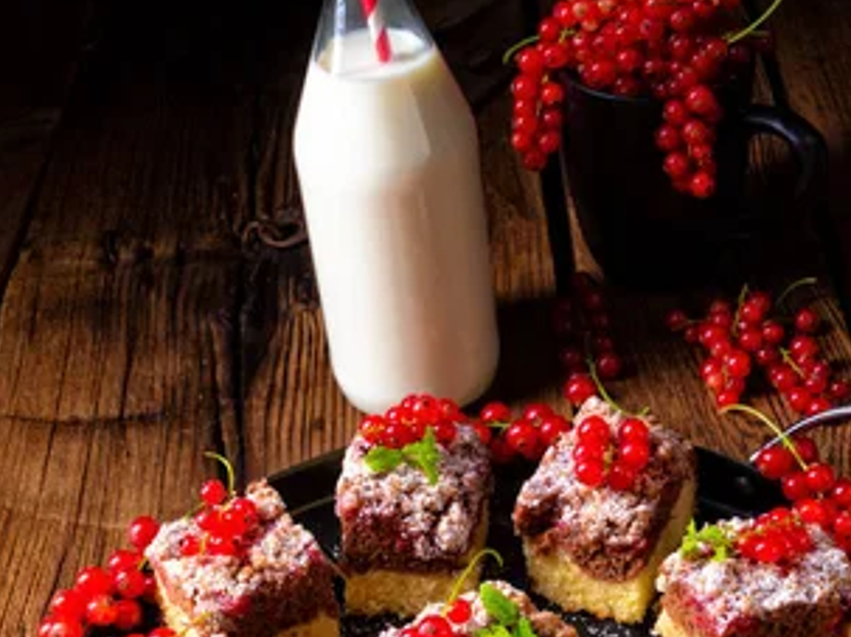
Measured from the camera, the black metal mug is 1.30 m away.
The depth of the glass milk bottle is 1.20 m.
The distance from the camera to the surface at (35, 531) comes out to 1.24 m.
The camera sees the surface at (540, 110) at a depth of 1.29 m.
